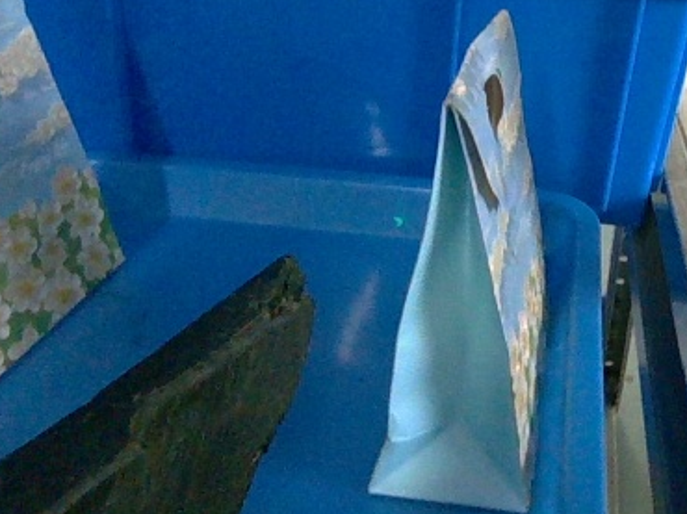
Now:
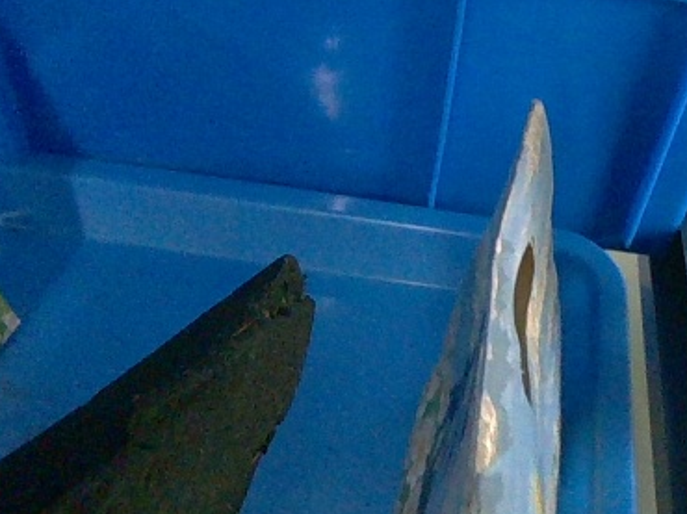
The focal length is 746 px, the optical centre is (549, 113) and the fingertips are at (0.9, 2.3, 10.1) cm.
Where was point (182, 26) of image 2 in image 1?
[254, 36]
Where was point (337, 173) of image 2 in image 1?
[369, 157]
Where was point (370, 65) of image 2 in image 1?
[393, 58]
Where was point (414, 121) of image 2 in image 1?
[429, 104]
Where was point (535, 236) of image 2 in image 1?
[502, 73]
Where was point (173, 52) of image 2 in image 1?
[247, 58]
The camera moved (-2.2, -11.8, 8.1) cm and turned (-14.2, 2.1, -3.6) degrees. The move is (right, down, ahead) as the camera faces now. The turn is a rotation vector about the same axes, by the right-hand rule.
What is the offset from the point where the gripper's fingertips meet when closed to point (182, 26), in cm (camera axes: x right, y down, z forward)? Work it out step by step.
In image 1: (254, 36)
Lens distortion: small
Corrected for the turn = (254, 36) rotated by (14.2, -2.1, 3.6) degrees = (214, -184)
Shift in y = -184 - 26 = -210 px
Pixels from centre = -184 - 113 = -297 px
Depth = (focal length * move down - pixels from centre * move ahead) / shift = (746 * (-11.8) - (-297) * 8.1) / (-210) = (-8802.8 - (-2405.7)) / (-210) = -6397.1 / (-210) = 30.5 cm
Right of the camera = (x - centre x) * depth / focal length = (182 - 549) * 30.5 / 746 = -15.0 cm
Down from the camera = (y - centre y) * depth / focal length = (26 - 113) * 30.5 / 746 = -3.6 cm
From the fingertips = (right, down, depth) - fingertips = (-15.0, -3.6, 30.5) - (0.9, 2.3, 10.1) = (-15.9, -5.9, 20.4) cm
Between the fingers? no
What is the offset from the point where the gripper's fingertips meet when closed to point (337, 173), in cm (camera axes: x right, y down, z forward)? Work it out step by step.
In image 1: (369, 157)
Lens distortion: small
Corrected for the turn = (369, 157) rotated by (14.2, -2.1, 3.6) degrees = (340, -43)
Shift in y = -43 - 173 = -216 px
Pixels from centre = -43 - 113 = -156 px
Depth = (focal length * move down - pixels from centre * move ahead) / shift = (746 * (-11.8) - (-156) * 8.1) / (-216) = (-8802.8 - (-1263.6)) / (-216) = -7539.2 / (-216) = 34.9 cm
Right of the camera = (x - centre x) * depth / focal length = (337 - 549) * 34.9 / 746 = -9.9 cm
Down from the camera = (y - centre y) * depth / focal length = (173 - 113) * 34.9 / 746 = 2.8 cm
From the fingertips = (right, down, depth) - fingertips = (-9.9, 2.8, 34.9) - (0.9, 2.3, 10.1) = (-10.8, 0.5, 24.8) cm
Between the fingers? no
